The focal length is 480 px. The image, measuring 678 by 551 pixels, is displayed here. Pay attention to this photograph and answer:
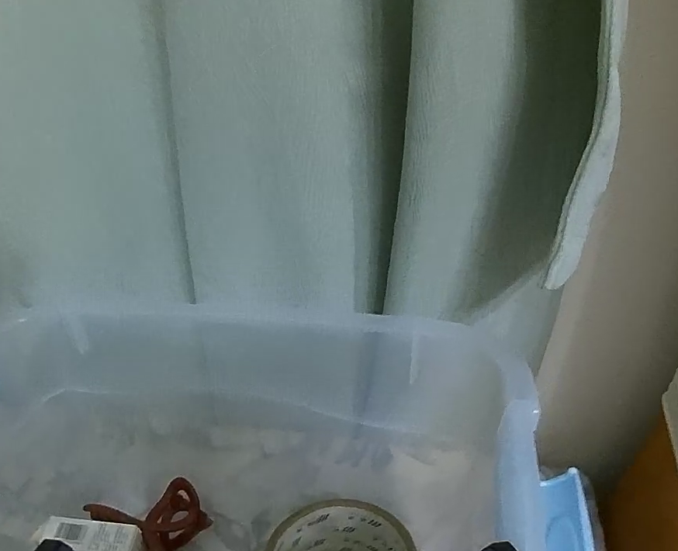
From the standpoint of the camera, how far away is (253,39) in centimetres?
18.9

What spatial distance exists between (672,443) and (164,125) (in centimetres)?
36.6

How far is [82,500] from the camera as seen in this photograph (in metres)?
0.302

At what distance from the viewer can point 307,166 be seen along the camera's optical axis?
0.223 m

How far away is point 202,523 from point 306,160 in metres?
0.232

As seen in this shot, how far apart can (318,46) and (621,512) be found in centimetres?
34.5

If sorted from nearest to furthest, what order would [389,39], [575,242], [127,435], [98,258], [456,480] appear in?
[575,242] → [389,39] → [98,258] → [456,480] → [127,435]

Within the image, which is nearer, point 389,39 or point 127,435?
point 389,39

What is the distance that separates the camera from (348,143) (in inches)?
8.77

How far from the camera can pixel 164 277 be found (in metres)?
0.319

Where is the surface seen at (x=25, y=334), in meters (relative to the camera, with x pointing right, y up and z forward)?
(-0.192, -0.026, 0.247)

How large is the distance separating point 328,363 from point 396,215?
0.297 feet

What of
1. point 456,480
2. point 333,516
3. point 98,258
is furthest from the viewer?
point 456,480

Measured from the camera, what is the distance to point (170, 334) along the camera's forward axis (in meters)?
0.247

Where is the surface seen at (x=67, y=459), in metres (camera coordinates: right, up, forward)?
(-0.235, -0.150, 0.340)

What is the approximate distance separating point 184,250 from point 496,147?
208mm

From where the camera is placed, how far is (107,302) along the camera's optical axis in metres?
0.254

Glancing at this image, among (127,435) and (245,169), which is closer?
(245,169)

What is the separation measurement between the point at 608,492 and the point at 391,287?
0.240m

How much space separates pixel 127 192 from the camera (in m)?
0.285

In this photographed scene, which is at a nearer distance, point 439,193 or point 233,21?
point 233,21

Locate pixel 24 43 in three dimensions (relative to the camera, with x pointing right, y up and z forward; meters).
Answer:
(-0.174, 0.156, 0.218)

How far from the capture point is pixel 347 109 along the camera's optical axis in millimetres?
214
